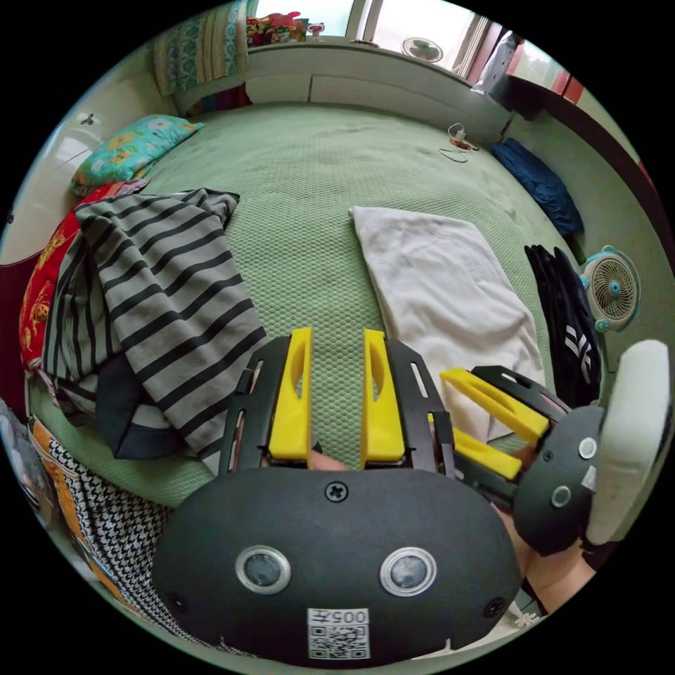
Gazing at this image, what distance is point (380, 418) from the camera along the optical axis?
0.074 m

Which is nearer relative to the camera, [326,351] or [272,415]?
[272,415]

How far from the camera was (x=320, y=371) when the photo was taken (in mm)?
229

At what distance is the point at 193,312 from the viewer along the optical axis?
0.616 feet

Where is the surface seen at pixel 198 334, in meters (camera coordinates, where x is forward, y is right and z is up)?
(0.189, -0.160, 0.009)

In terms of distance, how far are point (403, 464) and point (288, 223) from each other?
0.326 m

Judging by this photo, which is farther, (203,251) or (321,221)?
(321,221)

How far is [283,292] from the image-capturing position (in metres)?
0.244

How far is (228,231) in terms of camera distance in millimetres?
252

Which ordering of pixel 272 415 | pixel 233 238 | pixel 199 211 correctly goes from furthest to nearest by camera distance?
pixel 233 238, pixel 199 211, pixel 272 415

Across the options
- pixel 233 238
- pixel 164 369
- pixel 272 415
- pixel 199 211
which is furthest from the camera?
pixel 233 238

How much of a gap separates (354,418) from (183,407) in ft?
0.639

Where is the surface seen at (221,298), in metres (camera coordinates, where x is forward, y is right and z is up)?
(0.197, -0.135, 0.049)

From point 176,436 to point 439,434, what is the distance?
256 mm

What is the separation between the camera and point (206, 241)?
0.201 metres

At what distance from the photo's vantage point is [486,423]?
22.2 cm

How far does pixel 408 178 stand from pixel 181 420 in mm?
621

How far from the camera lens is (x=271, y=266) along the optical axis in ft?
0.823

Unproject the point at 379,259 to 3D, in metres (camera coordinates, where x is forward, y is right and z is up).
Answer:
(0.276, 0.057, 0.123)

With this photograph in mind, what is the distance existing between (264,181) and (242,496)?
0.456 m

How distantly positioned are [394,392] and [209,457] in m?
0.230

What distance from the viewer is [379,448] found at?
2.52 inches

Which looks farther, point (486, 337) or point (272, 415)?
point (486, 337)
